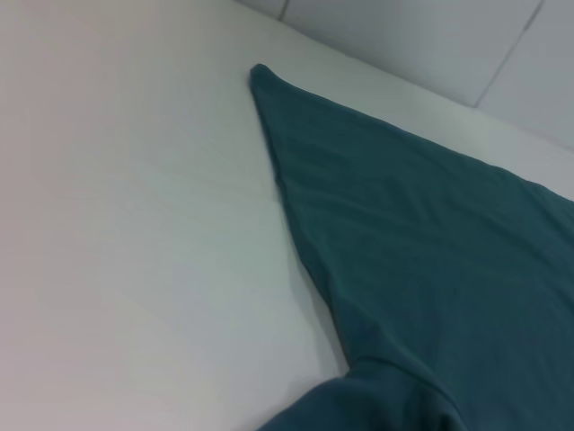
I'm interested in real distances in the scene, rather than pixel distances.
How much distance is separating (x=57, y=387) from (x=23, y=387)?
11mm

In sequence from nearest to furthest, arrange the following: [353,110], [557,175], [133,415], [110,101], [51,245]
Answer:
[133,415] → [51,245] → [110,101] → [353,110] → [557,175]

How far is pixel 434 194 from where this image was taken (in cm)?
54.1

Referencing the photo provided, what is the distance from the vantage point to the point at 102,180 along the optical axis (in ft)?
1.04

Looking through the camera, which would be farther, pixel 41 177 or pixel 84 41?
pixel 84 41

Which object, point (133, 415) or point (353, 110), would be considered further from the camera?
point (353, 110)

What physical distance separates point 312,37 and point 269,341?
73.5 cm

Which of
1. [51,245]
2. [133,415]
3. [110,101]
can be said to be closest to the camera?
[133,415]

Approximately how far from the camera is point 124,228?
29.0 centimetres

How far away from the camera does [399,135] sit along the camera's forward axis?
0.65m

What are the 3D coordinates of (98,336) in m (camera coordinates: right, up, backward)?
(-0.078, -0.050, -0.226)

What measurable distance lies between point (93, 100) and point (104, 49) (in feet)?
0.35

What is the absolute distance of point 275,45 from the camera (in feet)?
2.48

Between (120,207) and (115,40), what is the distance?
26.5 centimetres

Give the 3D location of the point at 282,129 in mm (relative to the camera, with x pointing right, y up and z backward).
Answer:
(-4, 80, -505)

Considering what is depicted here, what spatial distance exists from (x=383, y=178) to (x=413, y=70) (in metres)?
0.51

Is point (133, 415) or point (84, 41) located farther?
point (84, 41)

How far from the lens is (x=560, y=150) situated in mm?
1045

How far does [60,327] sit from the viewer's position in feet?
0.73

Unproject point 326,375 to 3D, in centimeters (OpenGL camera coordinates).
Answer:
(1.9, -7.8, -26.6)

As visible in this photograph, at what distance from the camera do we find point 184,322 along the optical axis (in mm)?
253

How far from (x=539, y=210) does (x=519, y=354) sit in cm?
34.1

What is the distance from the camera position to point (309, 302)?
308 millimetres
